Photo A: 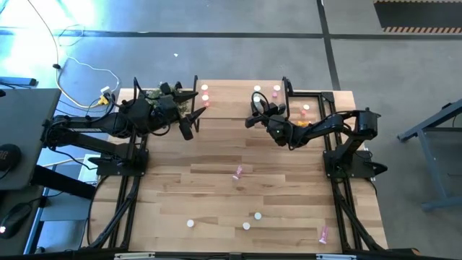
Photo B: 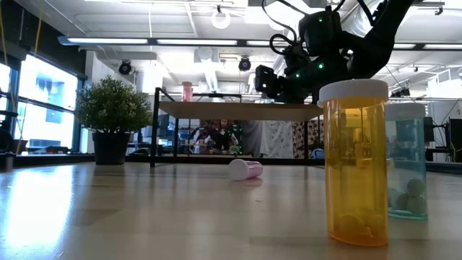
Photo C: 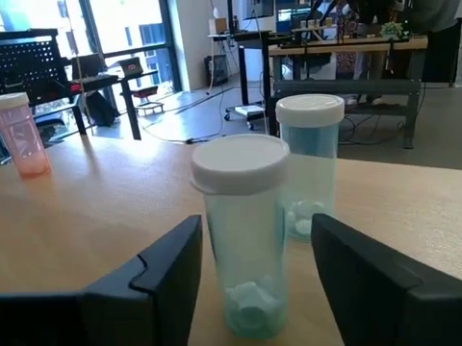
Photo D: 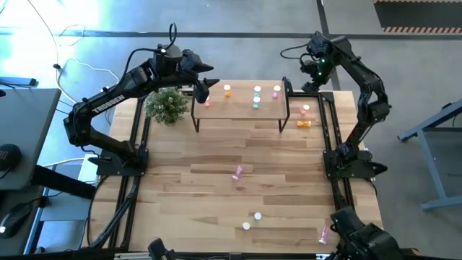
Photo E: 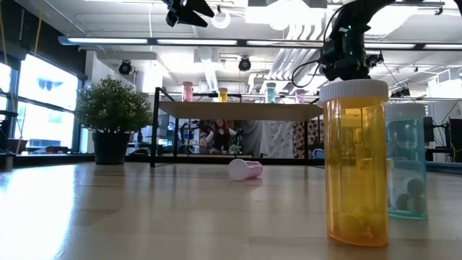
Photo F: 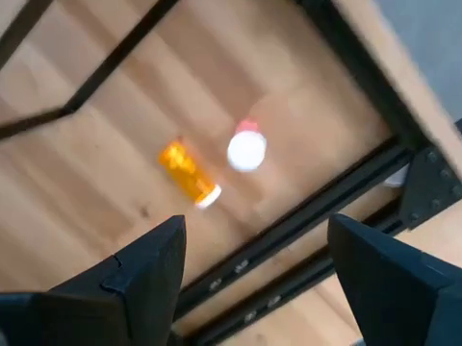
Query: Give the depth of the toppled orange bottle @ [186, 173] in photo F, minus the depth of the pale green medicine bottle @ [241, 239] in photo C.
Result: 7.9 inches
